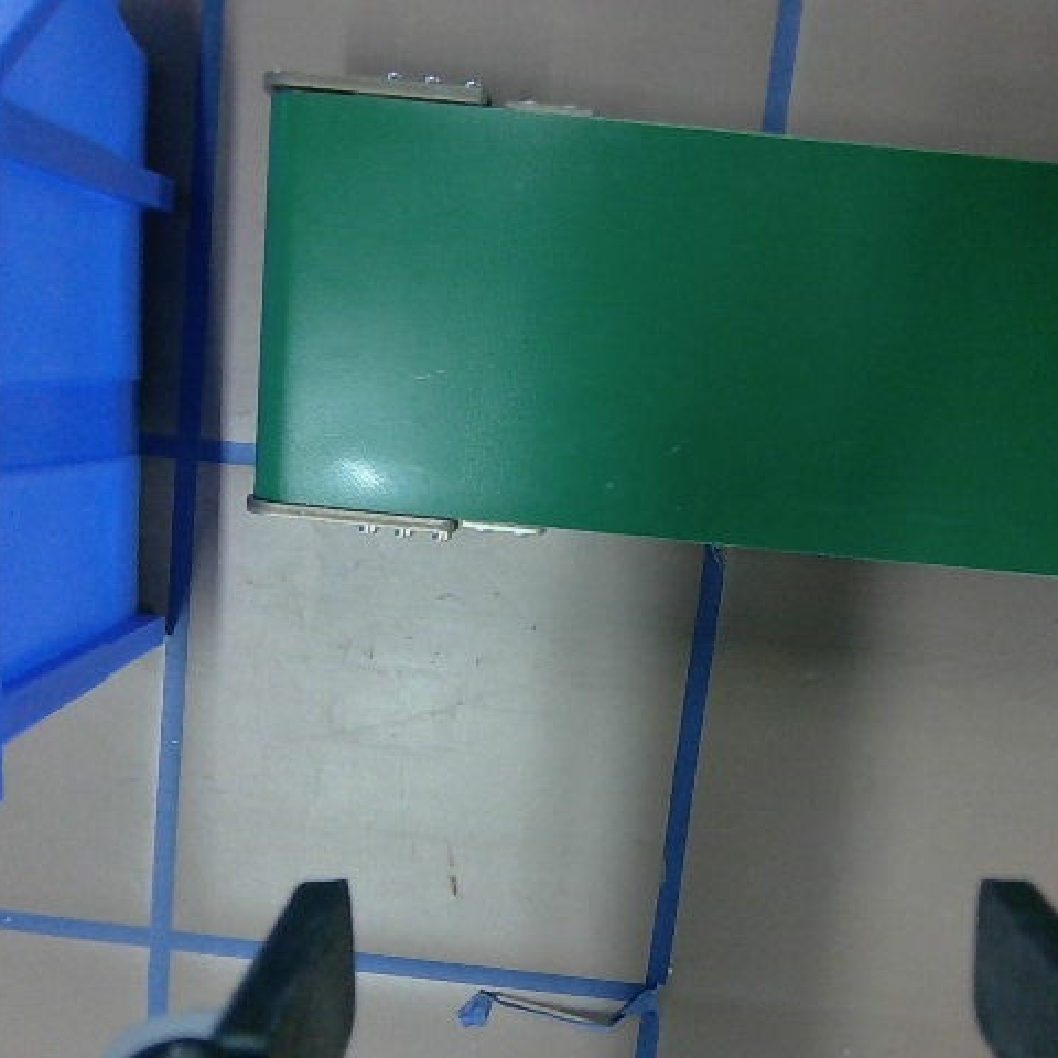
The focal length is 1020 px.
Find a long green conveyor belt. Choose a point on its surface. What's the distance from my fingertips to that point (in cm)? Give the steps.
Where the fingertips would meet: pixel (673, 899), depth ≈ 16.0 cm
Long green conveyor belt: pixel (541, 320), depth ≈ 38.0 cm
Forward = object depth − fingertip depth = 38.0 − 16.0 = 22.0 cm
Right of the fingertips ≈ -3.2 cm
Down from the fingertips ≈ -13.6 cm
Total distance = √(forward² + right² + down²) = √(22.0² + (-3.2)² + (-13.6)²) = 26.1 cm
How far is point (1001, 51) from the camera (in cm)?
42.7
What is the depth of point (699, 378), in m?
0.382
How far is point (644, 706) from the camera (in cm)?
47.2
